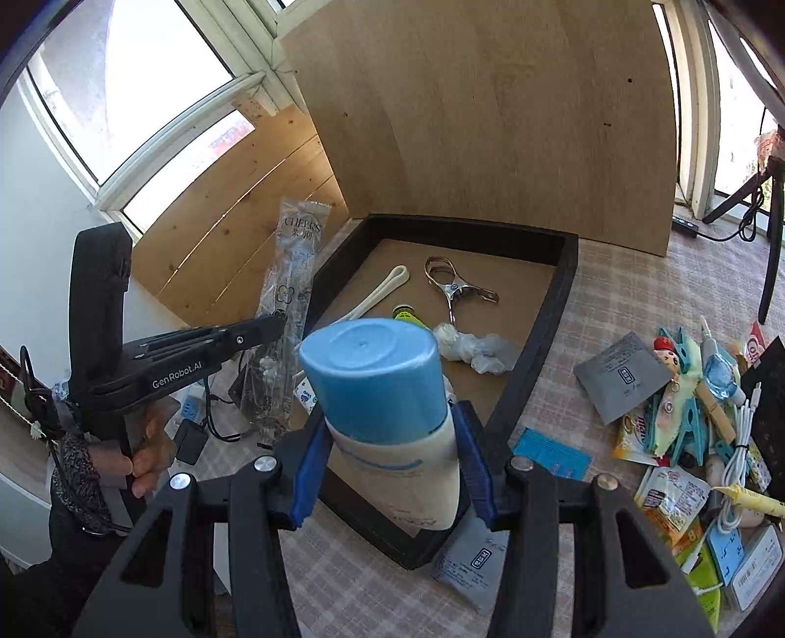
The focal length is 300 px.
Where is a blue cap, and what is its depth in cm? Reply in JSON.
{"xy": [374, 373], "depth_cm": 8.1}
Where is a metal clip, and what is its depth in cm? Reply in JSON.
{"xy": [456, 289], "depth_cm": 33.7}
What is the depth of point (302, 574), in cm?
22.9
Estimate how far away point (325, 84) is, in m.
0.368
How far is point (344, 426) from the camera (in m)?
0.092
